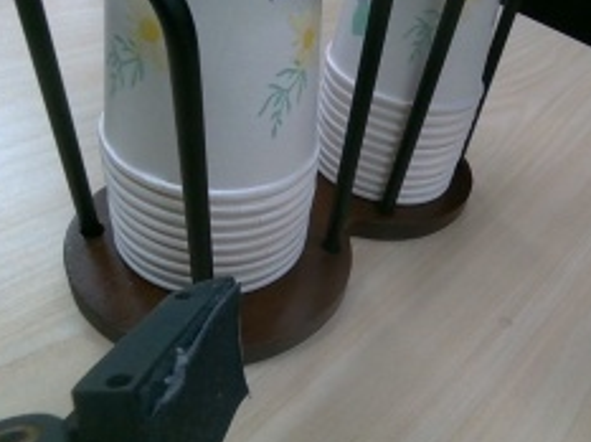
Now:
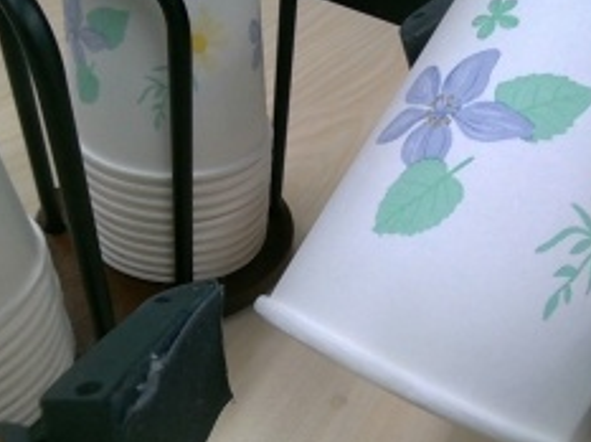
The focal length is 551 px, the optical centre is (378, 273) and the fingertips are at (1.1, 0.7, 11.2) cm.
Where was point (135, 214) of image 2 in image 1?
[370, 135]
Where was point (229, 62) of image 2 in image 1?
[480, 16]
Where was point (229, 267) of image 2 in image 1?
[424, 196]
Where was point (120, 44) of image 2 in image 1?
out of view
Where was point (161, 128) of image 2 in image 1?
[414, 62]
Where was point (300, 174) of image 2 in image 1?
[474, 141]
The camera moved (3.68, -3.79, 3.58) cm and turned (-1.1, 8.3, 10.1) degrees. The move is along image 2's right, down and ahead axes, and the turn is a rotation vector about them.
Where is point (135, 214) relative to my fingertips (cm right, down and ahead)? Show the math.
Match in image 1: (370, 135)
Lens distortion: small
Corrected for the turn = (370, 135) rotated by (1.1, -8.3, -10.1) degrees = (264, 132)
Disparity in x = 264 - 135 = 129 px
Pixels from centre = 264 - 378 = -114 px
Depth = (focal length * move right - pixels from centre * move ahead) / disparity = (551 * 3.68 - (-114) * 3.58) / 129 = (2027.68 - (-408.12)) / 129 = 2435.8 / 129 = 18.9 cm
Right of the camera = (x - centre x) * depth / focal length = (135 - 378) * 18.9 / 551 = -8.3 cm
Down from the camera = (y - centre y) * depth / focal length = (214 - 273) * 18.9 / 551 = -2.0 cm
Offset = (right, down, depth) - fingertips = (-8.3, -2.0, 18.9) - (1.1, 0.7, 11.2) = (-9.4, -2.7, 7.7) cm
Is that point where the fingertips would close? no
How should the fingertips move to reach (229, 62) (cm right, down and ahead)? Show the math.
Match in image 1: (480, 16)
Lens distortion: small
Corrected for the turn = (480, 16) rotated by (1.1, -8.3, -10.1) degrees = (353, -1)
Disparity in x = 353 - 229 = 124 px
Pixels from centre = 353 - 378 = -25 px
Depth = (focal length * move right - pixels from centre * move ahead) / disparity = (551 * 3.68 - (-25) * 3.58) / 124 = (2027.68 - (-89.5)) / 124 = 2117.18 / 124 = 17.1 cm
Right of the camera = (x - centre x) * depth / focal length = (229 - 378) * 17.1 / 551 = -4.6 cm
Down from the camera = (y - centre y) * depth / focal length = (62 - 273) * 17.1 / 551 = -6.5 cm
Offset = (right, down, depth) - fingertips = (-4.6, -6.5, 17.1) - (1.1, 0.7, 11.2) = (-5.7, -7.2, 5.9) cm
Is that point where the fingertips would close? no
